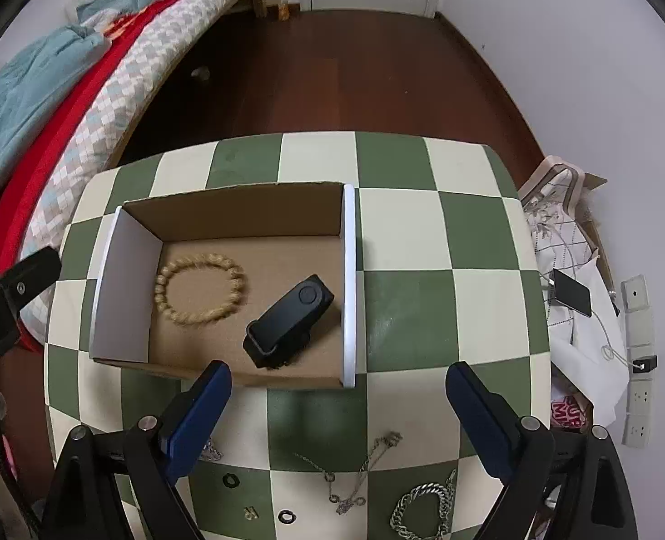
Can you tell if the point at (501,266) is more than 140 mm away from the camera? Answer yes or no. Yes.
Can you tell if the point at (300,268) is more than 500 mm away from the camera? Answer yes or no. No.
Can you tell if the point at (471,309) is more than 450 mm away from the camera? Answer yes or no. No.
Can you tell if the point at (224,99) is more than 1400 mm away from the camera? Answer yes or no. No.
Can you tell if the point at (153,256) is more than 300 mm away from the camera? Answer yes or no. No.
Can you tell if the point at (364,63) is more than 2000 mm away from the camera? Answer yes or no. No.
